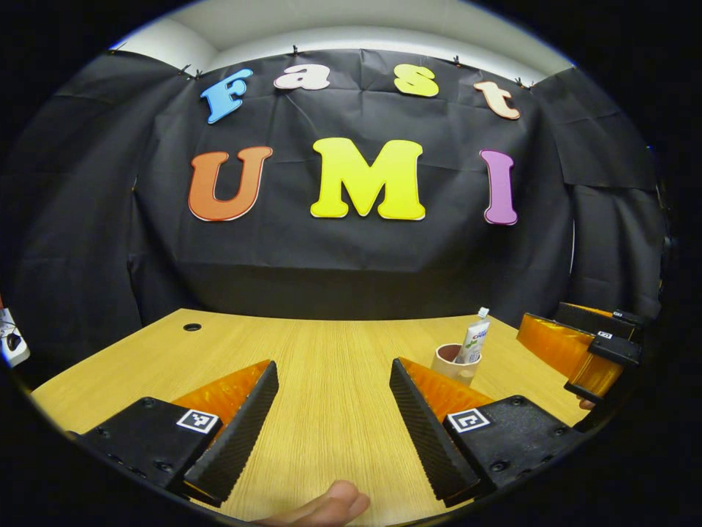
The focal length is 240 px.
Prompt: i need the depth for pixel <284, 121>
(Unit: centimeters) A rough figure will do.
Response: The camera sees pixel <284, 121> at a depth of 53 cm.

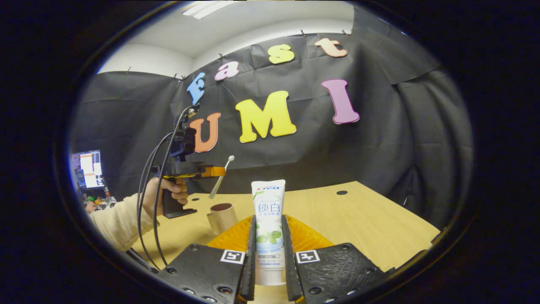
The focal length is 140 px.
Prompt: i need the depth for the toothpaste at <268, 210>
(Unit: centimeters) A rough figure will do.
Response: The camera sees the toothpaste at <268, 210> at a depth of 12 cm.

